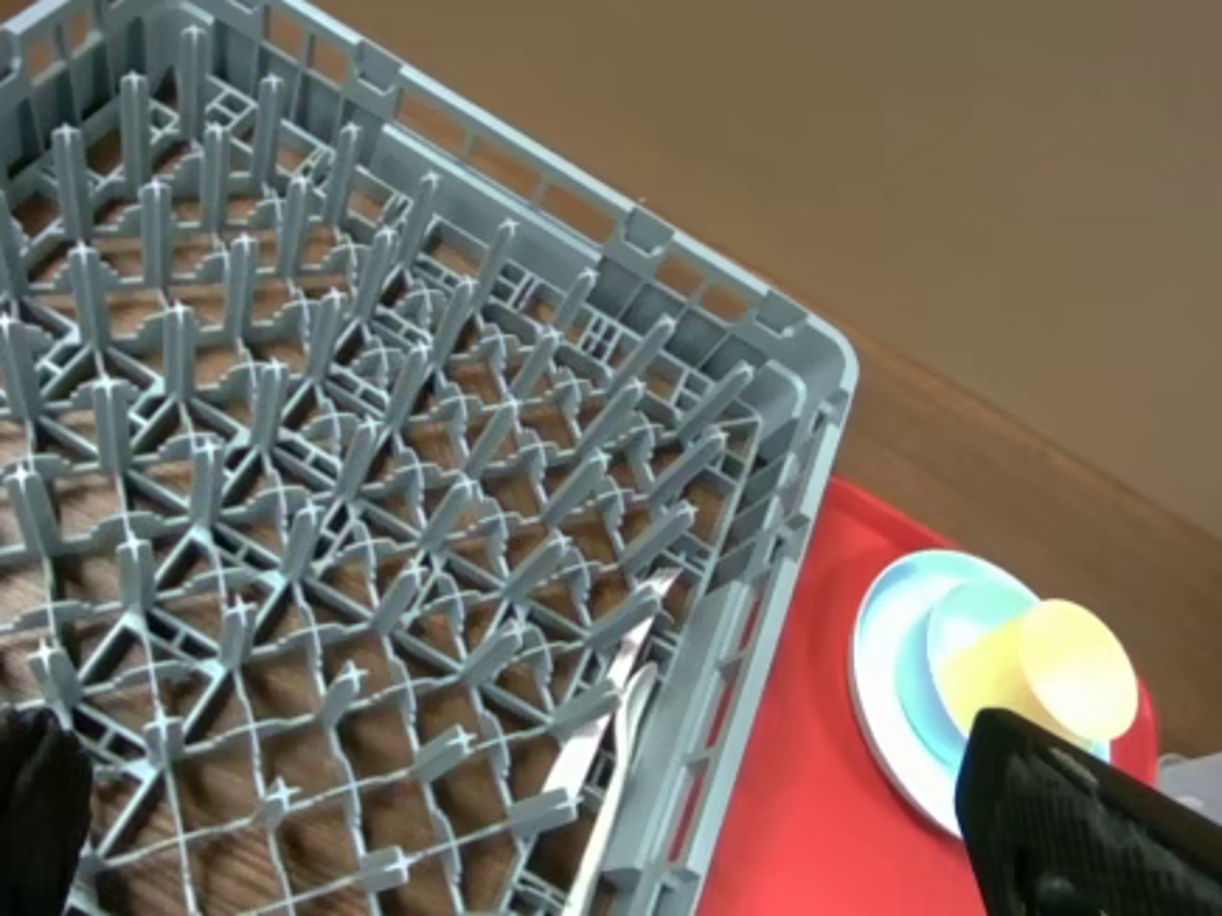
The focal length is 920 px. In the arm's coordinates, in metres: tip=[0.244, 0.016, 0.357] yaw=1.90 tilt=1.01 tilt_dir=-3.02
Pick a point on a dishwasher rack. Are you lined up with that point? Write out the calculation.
Dishwasher rack: pixel (330, 434)
Spot straight below the gripper: (260, 906)
Gap right in the picture ≈ 0.003 m
Gap up in the picture ≈ 0.238 m
Picture right, in the arm's axes = (cos(yaw), sin(yaw)) = (cos(1.90), sin(1.90)) = (-0.323, 0.946)
Picture up, in the arm's axes = (-sin(yaw), cos(yaw)) = (-0.946, -0.323)
Move = gap right · picture right + gap up · picture up = 0.003 · (-0.323, 0.946) + 0.238 · (-0.946, -0.323) = (-0.226, -0.074) m
Goal = tip + move = (0.244, 0.016) + (-0.226, -0.074) = (0.018, -0.058) m
Length of the move = √((-0.226)² + (-0.074)²) = 0.238 m
Lined up (within 0.02 m)? 0.238 ≥ 0.02, so no
